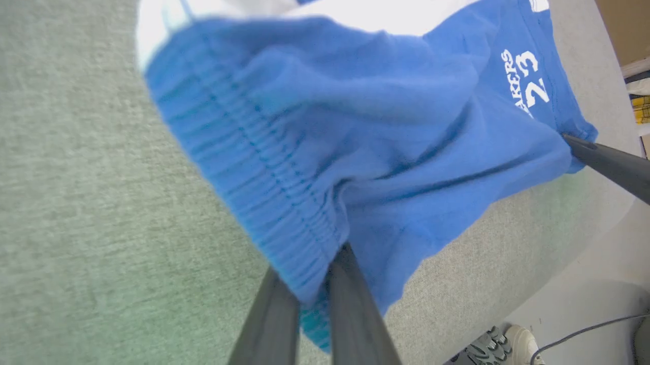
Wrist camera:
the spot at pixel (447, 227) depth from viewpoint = 0.14m
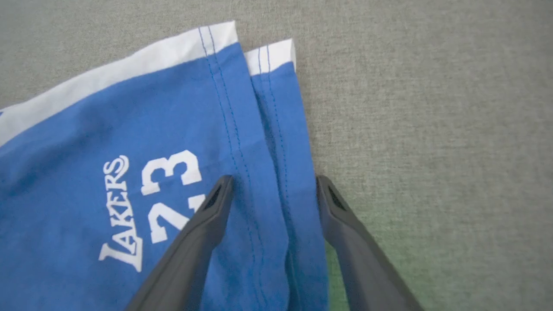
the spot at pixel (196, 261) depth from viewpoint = 0.06m
